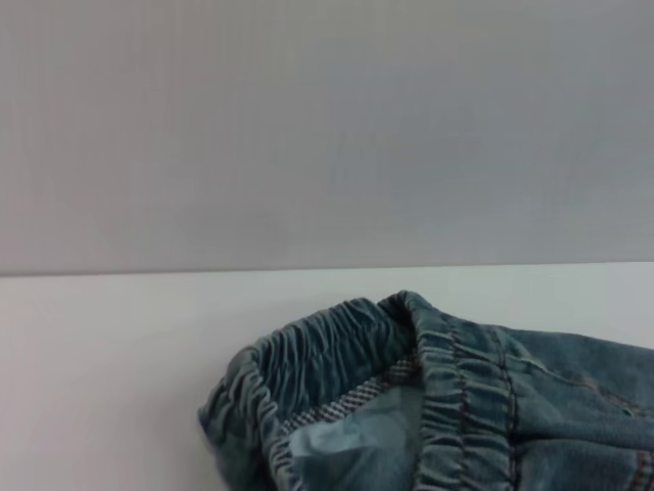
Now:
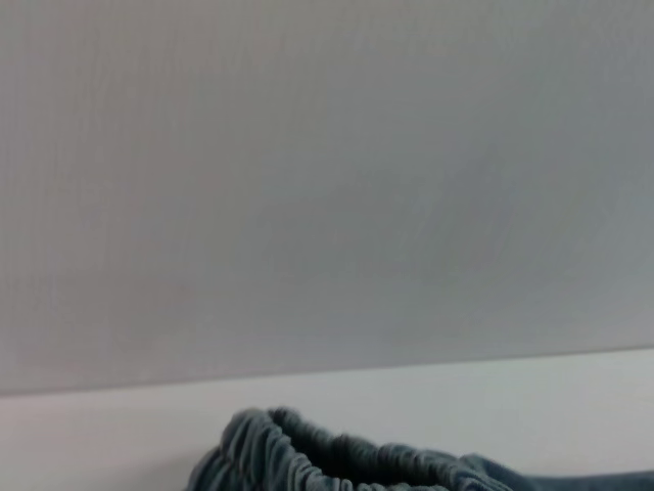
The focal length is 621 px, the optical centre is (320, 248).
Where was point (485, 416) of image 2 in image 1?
[627, 319]
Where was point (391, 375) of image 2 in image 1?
[520, 275]
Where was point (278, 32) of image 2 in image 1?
out of view
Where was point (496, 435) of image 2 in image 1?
[640, 338]
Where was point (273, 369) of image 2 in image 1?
[394, 265]
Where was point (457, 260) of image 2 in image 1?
[606, 144]
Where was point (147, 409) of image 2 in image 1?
[271, 297]
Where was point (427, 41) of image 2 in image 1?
out of view
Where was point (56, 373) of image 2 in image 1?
[183, 259]
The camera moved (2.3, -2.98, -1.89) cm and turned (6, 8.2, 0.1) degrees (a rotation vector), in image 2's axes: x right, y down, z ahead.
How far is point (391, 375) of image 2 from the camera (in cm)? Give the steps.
Match in image 1: (520, 275)
Lens distortion: small
With the camera's turn undone = (520, 275) rotated by (-6, -8.2, -0.1) degrees = (427, 338)
Parallax in y = 338 − 375 = -37 px
Pixels from centre = 338 − 248 = 90 px
Depth = (focal length × move down − pixels from centre × move ahead) ÷ parallax = (621 × (-2.98) − 90 × (-1.89)) ÷ (-37) = (-1850.58 − (-170.1)) ÷ (-37) = -1680.48 ÷ (-37) = 45.4 cm
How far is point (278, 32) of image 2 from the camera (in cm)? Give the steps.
Match in image 1: out of view, so can't triangulate
Depth by eye ≈ 28.4 cm
